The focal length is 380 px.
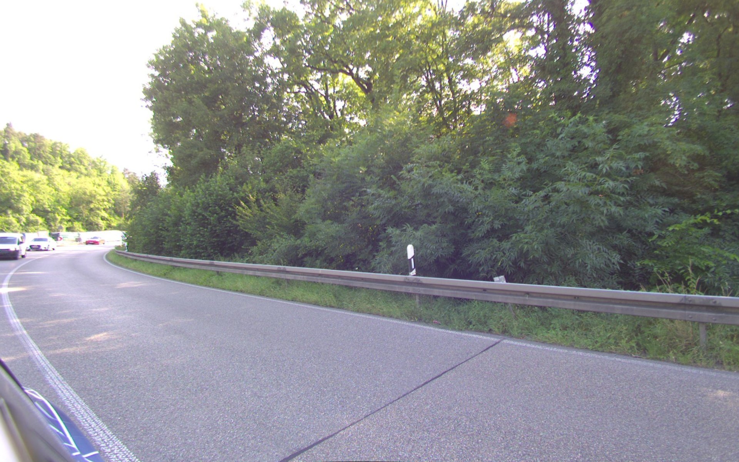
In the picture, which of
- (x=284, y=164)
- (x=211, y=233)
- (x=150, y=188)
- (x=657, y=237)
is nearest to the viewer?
(x=657, y=237)

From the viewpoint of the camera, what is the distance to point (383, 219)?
9.29 meters

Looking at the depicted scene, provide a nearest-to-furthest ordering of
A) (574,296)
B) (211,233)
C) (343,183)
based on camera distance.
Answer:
(574,296)
(343,183)
(211,233)

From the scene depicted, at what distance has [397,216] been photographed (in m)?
9.44

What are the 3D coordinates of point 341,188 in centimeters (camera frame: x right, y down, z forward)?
(-63, -115, 1121)

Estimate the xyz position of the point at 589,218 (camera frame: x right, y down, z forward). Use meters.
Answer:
(3.81, -0.19, 6.47)

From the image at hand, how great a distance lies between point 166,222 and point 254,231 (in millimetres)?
7685

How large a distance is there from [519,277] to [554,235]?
0.94 metres

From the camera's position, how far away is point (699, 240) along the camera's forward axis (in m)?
7.96

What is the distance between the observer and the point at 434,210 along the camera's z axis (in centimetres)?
913

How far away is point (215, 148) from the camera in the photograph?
26.9 metres

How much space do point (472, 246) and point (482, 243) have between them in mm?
501

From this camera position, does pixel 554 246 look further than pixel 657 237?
No

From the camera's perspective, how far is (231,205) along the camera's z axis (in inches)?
676

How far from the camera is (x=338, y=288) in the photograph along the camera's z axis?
883 cm

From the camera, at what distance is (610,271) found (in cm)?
733

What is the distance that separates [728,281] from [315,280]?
750cm

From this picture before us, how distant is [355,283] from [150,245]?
1892cm

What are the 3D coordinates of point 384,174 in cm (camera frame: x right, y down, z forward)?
(57, -150, 1063)

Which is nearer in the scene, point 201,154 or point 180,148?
point 201,154

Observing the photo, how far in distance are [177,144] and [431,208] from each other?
2547cm

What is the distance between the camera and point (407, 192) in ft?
31.7

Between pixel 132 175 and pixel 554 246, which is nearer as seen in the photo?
pixel 554 246
